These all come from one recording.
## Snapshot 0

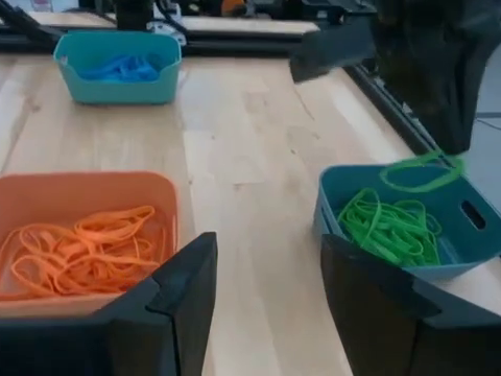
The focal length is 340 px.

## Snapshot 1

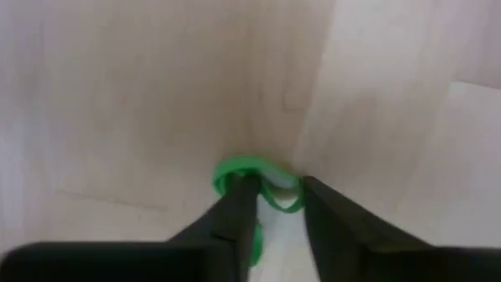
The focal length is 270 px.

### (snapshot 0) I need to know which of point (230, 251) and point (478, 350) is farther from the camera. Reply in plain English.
Looks like point (230, 251).

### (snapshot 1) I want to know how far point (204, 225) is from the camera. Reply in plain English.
0.065 m or so.

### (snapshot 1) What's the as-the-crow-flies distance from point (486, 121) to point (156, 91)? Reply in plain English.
Looks like 0.117 m.

